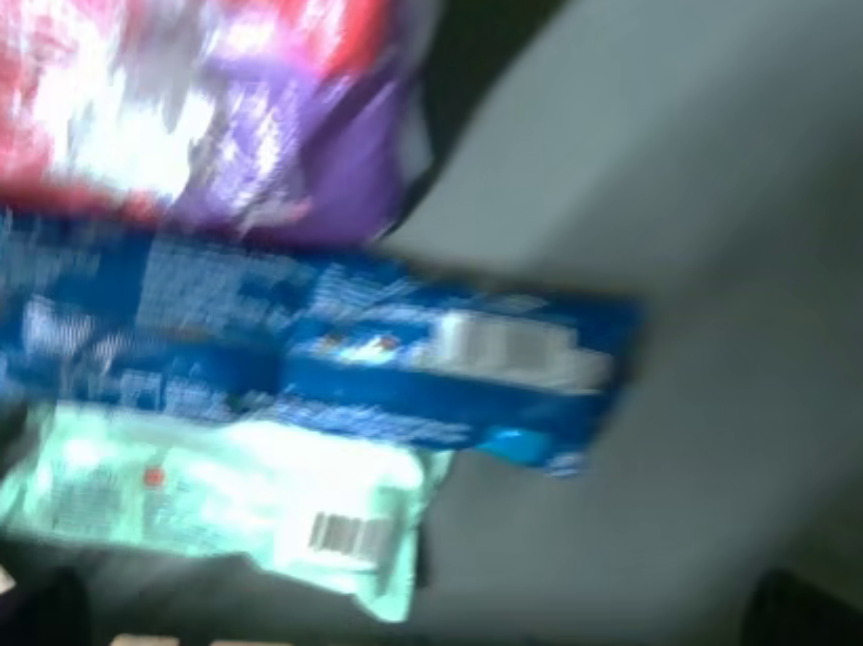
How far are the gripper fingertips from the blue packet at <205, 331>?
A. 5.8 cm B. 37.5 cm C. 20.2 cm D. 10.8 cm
D.
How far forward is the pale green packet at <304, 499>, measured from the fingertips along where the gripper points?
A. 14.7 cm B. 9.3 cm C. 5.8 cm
B.
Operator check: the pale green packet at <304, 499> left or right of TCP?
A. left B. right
A.
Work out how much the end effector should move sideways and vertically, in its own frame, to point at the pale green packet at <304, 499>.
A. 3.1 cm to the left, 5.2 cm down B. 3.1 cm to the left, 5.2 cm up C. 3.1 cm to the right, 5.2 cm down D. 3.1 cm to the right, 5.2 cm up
A.
